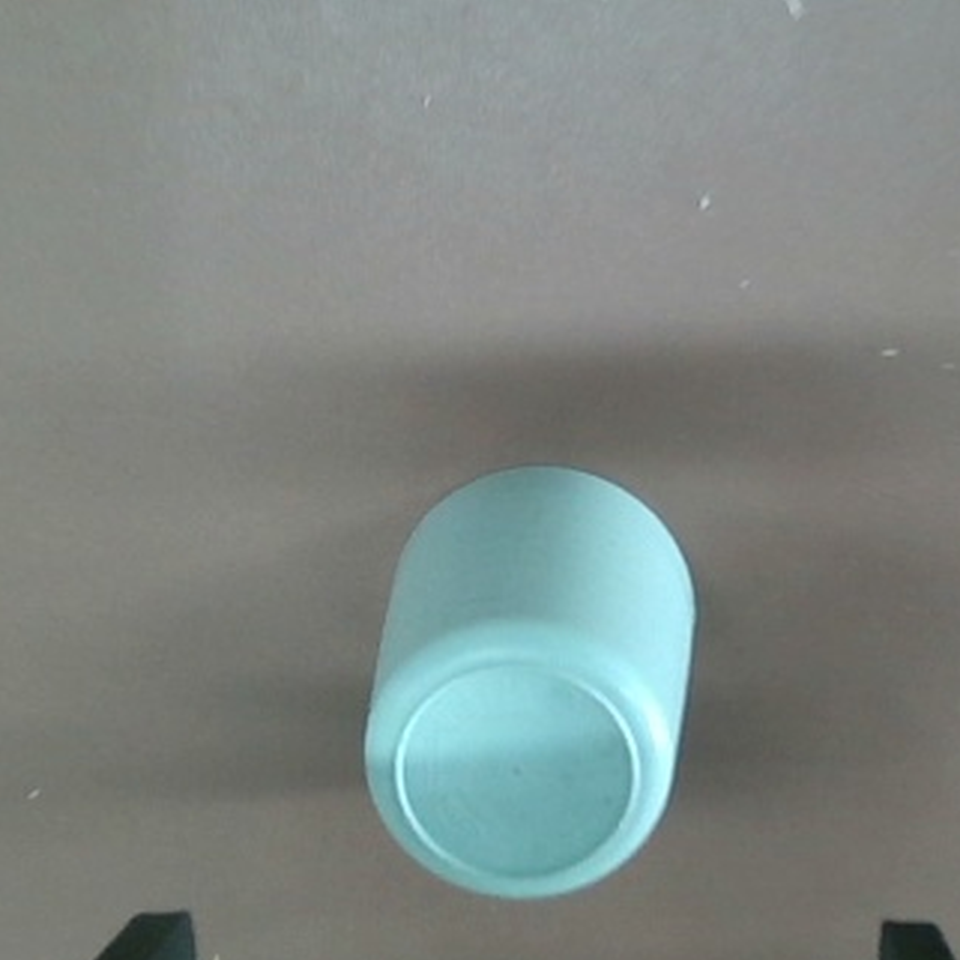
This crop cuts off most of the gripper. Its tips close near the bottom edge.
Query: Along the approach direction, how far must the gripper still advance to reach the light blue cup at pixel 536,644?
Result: 0.041 meters.
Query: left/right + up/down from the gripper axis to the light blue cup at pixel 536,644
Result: Left: 0.004 meters, up: 0.035 meters.
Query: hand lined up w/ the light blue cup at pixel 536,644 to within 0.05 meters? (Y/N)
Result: Y.
